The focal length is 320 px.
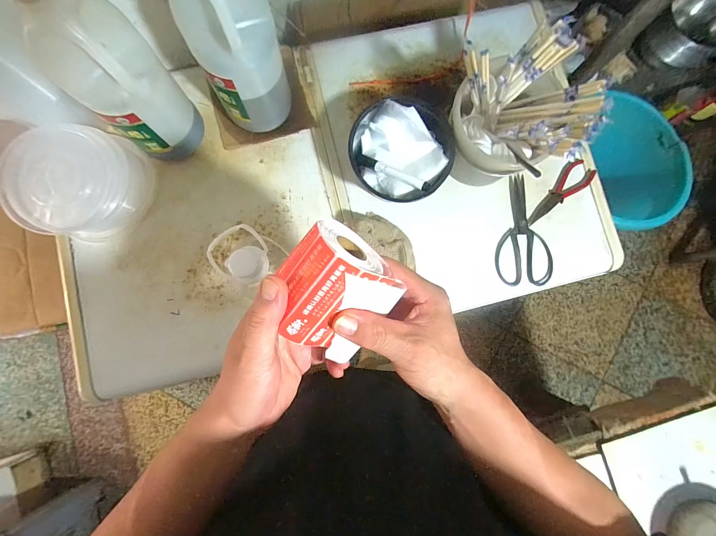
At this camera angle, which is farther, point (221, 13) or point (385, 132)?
point (385, 132)

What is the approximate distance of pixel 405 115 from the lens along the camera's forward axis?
0.516 m

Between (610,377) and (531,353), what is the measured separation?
304 millimetres

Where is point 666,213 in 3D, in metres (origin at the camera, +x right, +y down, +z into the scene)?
(0.748, -0.132, 0.783)

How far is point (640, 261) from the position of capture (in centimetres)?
136.7

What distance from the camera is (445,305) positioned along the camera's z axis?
0.892 feet

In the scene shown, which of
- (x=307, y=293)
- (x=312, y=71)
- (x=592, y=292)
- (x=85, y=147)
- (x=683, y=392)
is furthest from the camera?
(x=592, y=292)

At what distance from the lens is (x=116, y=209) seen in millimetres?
491

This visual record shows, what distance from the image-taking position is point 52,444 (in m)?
1.445

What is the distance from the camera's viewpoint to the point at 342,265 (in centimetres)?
21.2

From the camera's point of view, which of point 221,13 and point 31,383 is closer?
point 221,13

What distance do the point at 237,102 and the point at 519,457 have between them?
56.1cm

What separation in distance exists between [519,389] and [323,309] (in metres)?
1.416

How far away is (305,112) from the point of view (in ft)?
1.928

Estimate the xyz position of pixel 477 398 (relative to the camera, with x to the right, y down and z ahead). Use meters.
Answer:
(0.101, 0.110, 0.271)

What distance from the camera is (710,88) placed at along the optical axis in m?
1.076

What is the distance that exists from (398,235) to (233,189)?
0.301 m

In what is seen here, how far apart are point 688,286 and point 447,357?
1684 mm

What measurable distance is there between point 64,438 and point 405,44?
2016mm

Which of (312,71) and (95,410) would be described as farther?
(95,410)

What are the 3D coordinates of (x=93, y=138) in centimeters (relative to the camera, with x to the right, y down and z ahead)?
(-38.6, -18.9, 47.1)

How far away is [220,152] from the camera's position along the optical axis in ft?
1.861

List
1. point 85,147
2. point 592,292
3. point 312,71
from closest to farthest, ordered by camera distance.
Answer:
point 85,147, point 312,71, point 592,292
